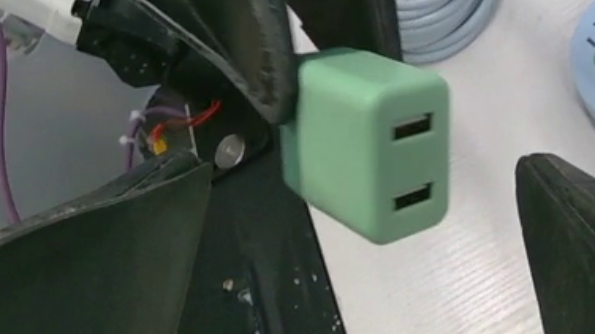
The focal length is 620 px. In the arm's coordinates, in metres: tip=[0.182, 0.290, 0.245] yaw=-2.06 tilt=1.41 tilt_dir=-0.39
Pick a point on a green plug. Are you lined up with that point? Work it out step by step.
Green plug: at (366, 140)
Going straight down, the gripper lands at: (360, 158)
Offset right in the picture ≈ 0.007 m
Offset up in the picture ≈ 0.000 m
Picture right, in the arm's axes = (cos(yaw), sin(yaw)) = (cos(-2.06), sin(-2.06)) = (-0.470, -0.883)
Picture up, in the arm's axes = (-sin(yaw), cos(yaw)) = (0.883, -0.470)
Move = offset right · picture right + offset up · picture up = 0.007 · (-0.470, -0.883) + 0.000 · (0.883, -0.470) = (-0.003, -0.006) m
Target = tip + move = (0.182, 0.290) + (-0.003, -0.006) = (0.179, 0.284) m
Length of the move = √((-0.003)² + (-0.006)²) = 0.007 m
Lined up (within 0.02 m)? 0.007 < 0.02, so yes
